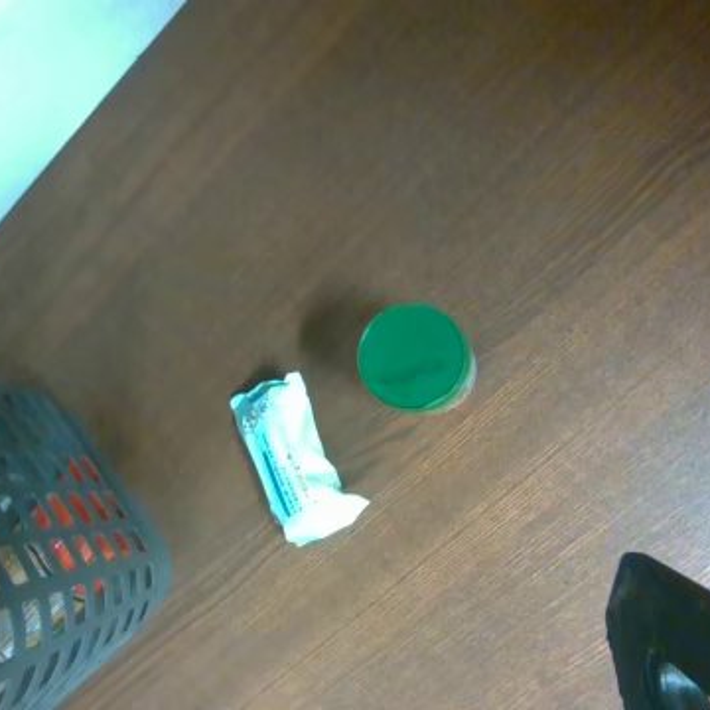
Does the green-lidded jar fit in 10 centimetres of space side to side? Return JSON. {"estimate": true}
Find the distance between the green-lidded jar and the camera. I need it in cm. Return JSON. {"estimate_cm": 38.9}
